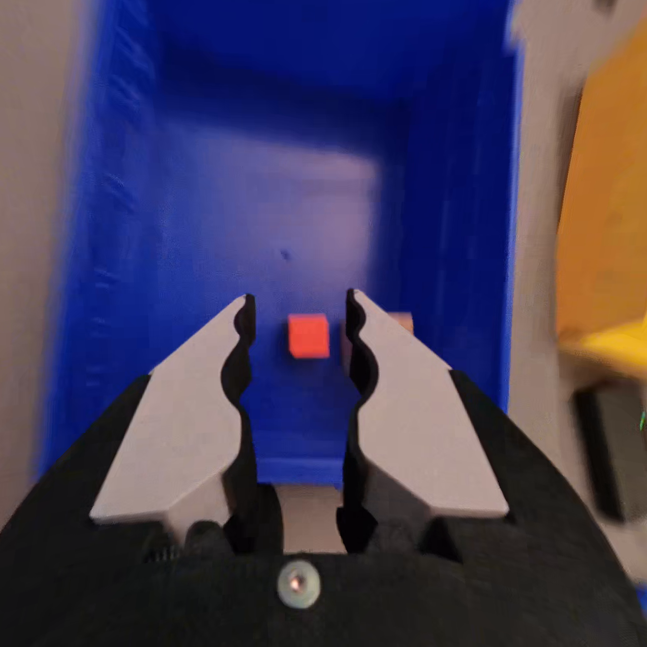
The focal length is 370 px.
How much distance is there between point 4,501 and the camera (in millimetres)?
214

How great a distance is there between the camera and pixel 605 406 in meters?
0.358

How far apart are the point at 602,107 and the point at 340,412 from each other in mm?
377

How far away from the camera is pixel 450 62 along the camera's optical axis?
0.849 feet

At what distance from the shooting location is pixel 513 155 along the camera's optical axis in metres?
0.206

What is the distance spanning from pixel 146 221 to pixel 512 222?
0.691ft

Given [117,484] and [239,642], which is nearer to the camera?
[239,642]

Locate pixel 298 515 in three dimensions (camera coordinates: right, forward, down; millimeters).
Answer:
(-20, 262, 140)

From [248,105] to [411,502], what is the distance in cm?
28.8

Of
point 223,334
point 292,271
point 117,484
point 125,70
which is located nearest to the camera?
point 117,484

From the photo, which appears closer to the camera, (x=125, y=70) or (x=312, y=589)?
(x=312, y=589)

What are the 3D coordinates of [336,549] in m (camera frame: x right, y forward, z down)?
(0.008, 0.267, 0.168)

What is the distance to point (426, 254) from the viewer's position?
267 mm

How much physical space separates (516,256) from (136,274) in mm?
303

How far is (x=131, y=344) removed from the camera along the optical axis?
0.688ft

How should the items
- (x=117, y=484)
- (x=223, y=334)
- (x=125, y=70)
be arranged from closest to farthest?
(x=117, y=484) → (x=223, y=334) → (x=125, y=70)

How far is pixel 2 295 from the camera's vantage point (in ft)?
0.727

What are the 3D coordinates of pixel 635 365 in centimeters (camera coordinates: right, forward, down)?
(28.6, 35.5, 4.1)

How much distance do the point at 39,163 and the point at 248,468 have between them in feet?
0.880

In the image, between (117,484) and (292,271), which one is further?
(292,271)

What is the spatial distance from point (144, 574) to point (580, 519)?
0.070 meters

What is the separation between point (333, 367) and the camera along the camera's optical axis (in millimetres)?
276

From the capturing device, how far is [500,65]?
221mm
